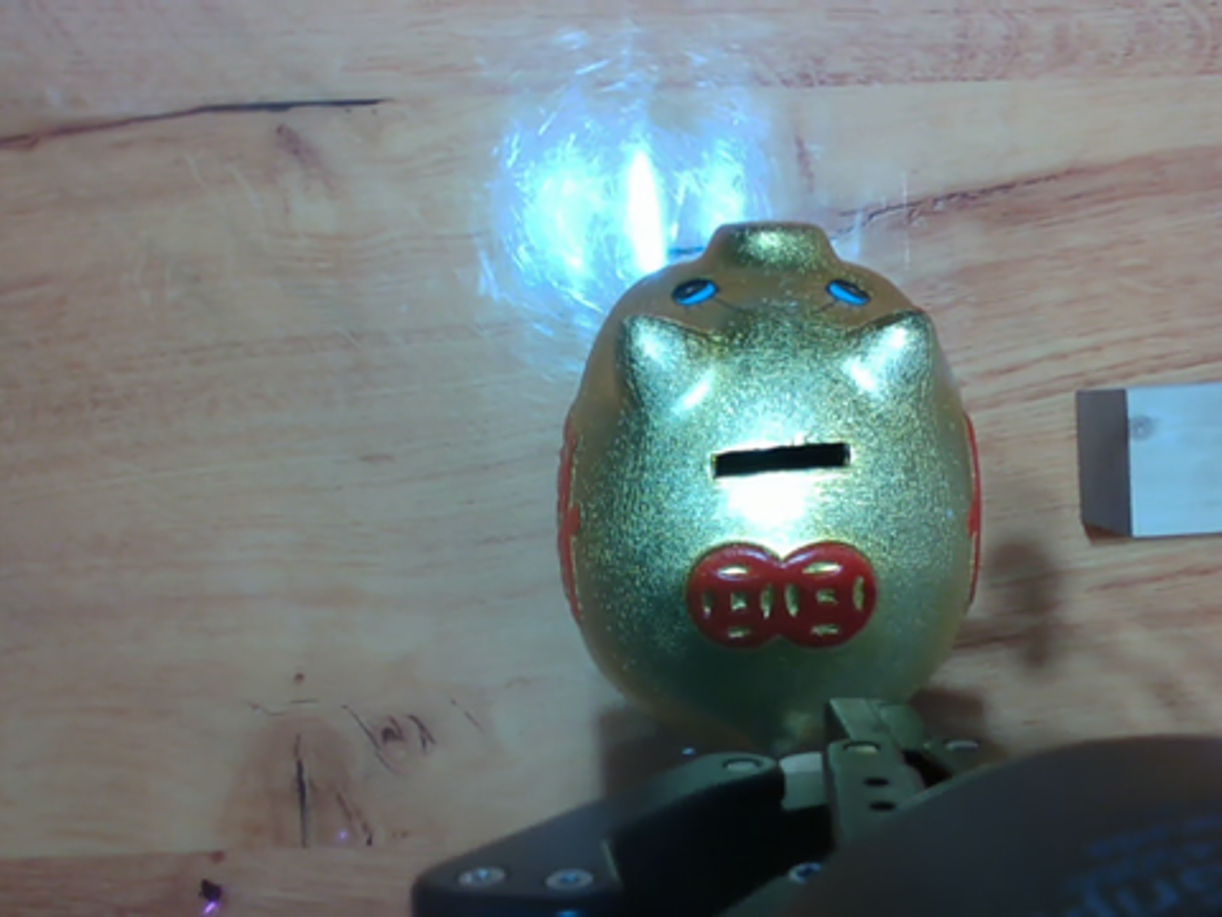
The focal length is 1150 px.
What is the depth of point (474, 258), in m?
0.418
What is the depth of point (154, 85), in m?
0.413
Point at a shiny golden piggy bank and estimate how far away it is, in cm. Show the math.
Pixel: (772, 462)
Edges: (561, 489), (978, 489)
Size in the image = 978 - 561 = 417 px
Physical size ≈ 12.1 cm
Distance from the camera = focal length × physical size / size in the image = 1150 × 12.1 / 417 = 33.4 cm
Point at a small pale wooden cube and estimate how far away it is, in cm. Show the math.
Pixel: (1179, 444)
Edges: (1177, 385), (1186, 532)
Size in the image = √((1186 - 1177)² + (532 - 385)²) = 147 px
Physical size ≈ 4.8 cm
Distance from the camera = focal length × physical size / size in the image = 1150 × 4.8 / 147 = 37.6 cm
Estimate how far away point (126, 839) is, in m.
0.431
